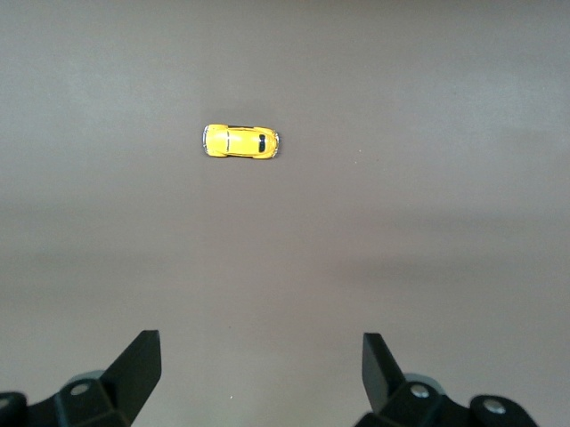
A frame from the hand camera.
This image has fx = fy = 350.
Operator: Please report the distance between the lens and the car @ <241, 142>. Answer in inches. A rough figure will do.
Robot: Approx. 20 in
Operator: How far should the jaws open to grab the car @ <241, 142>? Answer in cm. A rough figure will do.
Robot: Approx. 4 cm
